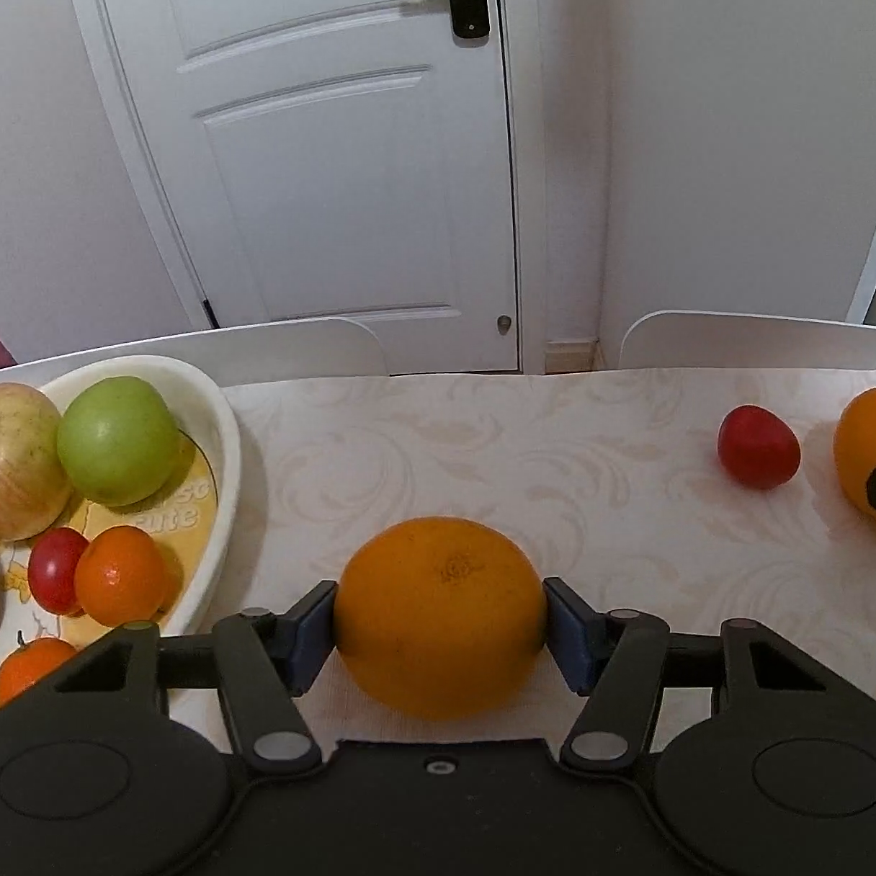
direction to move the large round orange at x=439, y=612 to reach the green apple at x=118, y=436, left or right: left
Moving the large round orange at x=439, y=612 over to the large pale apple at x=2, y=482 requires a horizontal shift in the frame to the left.
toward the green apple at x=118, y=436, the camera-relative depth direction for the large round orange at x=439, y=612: farther
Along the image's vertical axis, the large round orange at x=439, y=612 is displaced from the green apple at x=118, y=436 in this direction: down.
